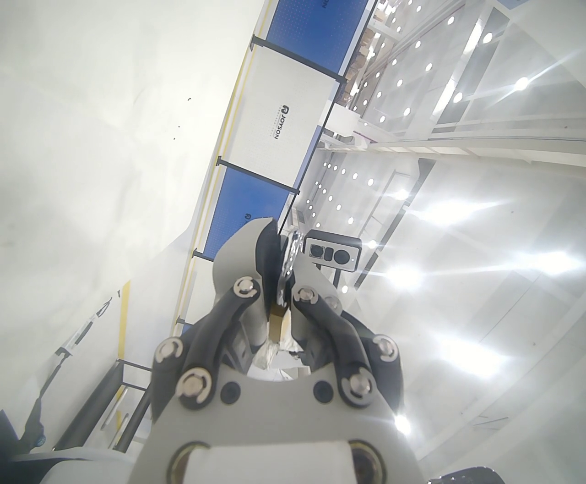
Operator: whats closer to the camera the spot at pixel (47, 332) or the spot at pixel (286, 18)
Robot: The spot at pixel (47, 332).
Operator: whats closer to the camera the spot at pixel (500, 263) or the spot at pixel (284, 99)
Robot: The spot at pixel (284, 99).
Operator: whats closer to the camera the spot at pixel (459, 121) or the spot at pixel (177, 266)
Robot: The spot at pixel (177, 266).
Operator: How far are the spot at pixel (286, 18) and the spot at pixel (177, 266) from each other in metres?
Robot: 3.31 m.
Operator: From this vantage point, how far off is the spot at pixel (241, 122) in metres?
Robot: 2.77 m.
